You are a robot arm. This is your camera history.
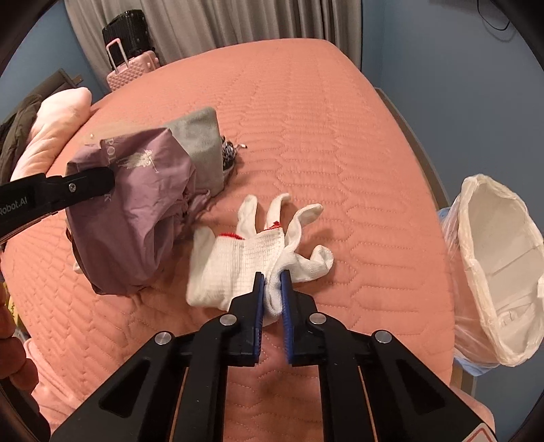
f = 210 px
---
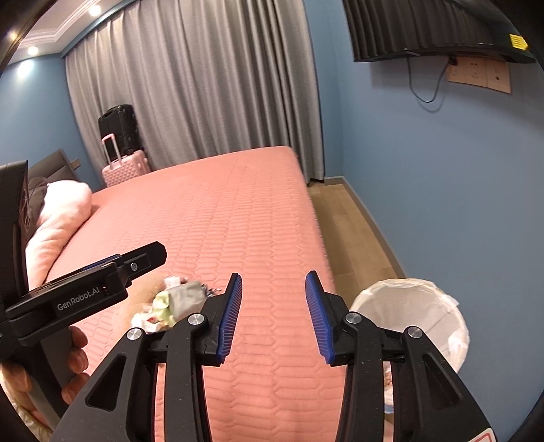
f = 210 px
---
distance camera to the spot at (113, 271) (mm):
86
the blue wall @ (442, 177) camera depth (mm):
557
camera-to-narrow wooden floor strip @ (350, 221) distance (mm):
1437
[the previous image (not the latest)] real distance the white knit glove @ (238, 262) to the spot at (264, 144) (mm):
165
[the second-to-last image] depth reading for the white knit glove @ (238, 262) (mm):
138
